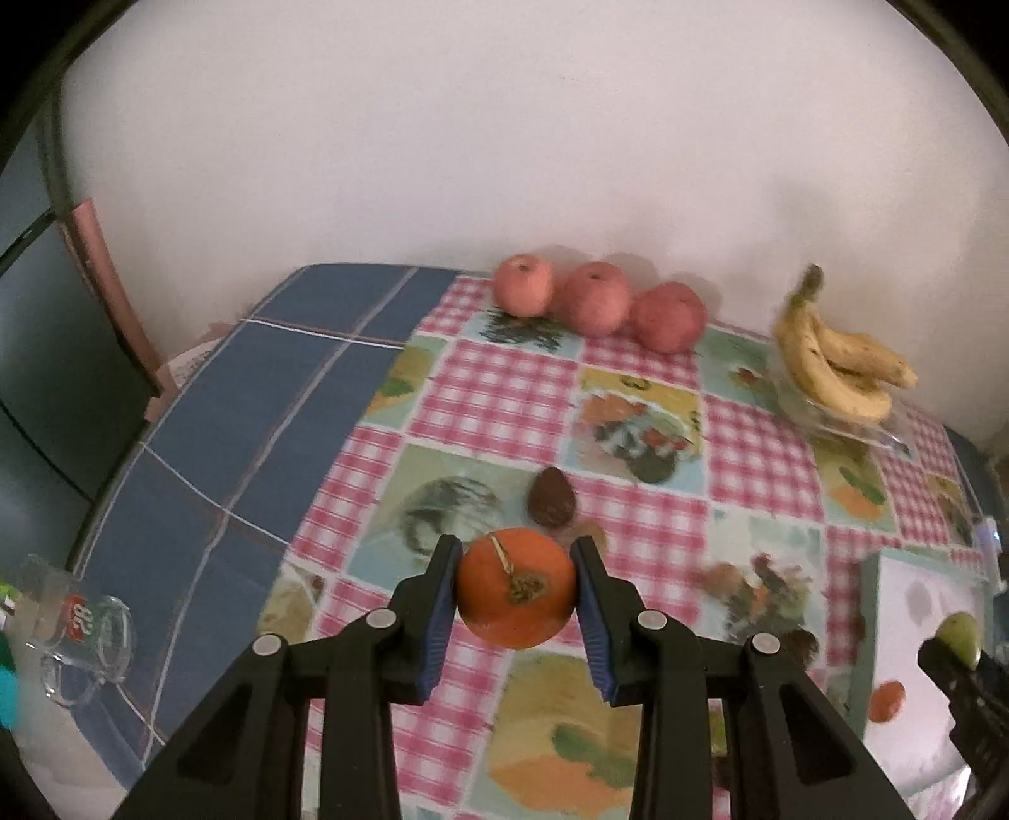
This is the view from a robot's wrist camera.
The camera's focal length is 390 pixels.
How far should the jaws open to grab the dark brown fruit near column 552, row 494? (Unit: m) 0.031
Could you estimate how far the dark brown fruit near column 552, row 494 is from the camera? (Unit: m) 0.247
